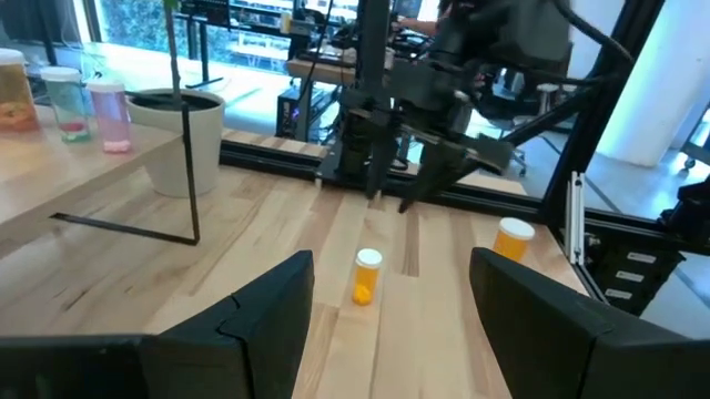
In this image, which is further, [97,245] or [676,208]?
[676,208]

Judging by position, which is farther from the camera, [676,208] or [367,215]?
[676,208]

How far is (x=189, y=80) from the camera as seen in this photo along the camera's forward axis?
12.306 feet

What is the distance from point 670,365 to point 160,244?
0.495 m

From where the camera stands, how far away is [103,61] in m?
3.625

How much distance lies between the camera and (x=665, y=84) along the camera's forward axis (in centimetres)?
333.6

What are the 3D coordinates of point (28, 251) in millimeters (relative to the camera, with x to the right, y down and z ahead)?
(-375, 55, 404)

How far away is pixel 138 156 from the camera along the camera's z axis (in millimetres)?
321

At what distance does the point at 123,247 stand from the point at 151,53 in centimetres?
453.4

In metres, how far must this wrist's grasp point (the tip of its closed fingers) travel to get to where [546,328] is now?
0.048

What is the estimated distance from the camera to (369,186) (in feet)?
1.236

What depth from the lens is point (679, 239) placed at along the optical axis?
24.10 inches

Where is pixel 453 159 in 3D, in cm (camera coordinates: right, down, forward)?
(8.7, -4.1, 33.2)

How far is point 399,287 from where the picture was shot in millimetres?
440

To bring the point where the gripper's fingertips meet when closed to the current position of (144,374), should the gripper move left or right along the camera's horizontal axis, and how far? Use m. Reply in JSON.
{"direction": "left", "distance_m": 0.032}

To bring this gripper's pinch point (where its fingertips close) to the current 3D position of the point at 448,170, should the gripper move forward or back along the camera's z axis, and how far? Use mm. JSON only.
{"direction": "forward", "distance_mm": 245}

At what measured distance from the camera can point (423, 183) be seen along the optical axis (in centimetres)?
35.3

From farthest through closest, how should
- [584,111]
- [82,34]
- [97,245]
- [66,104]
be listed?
[82,34]
[584,111]
[97,245]
[66,104]

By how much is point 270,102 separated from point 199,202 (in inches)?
136.94

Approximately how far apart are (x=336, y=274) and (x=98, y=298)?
25.1 cm

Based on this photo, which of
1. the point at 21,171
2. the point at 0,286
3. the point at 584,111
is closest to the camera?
the point at 21,171

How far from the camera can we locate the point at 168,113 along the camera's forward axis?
0.465 metres

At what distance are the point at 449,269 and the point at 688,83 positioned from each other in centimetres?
419.4

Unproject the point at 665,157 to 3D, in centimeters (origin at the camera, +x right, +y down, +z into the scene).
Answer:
(329.1, -48.4, 381.8)

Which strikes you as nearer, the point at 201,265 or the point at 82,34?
the point at 201,265

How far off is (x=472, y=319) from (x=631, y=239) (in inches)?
16.21

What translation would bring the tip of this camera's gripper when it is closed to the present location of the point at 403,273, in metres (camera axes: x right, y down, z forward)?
(0.048, 0.072, 0.356)
